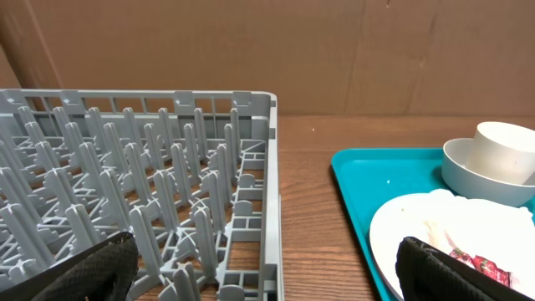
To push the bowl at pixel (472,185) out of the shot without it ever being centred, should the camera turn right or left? left
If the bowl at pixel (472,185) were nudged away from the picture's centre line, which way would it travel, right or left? right
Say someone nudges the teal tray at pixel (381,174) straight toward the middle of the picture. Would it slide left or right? left
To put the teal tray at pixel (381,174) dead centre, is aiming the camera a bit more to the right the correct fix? yes
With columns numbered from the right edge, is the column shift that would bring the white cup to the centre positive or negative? positive
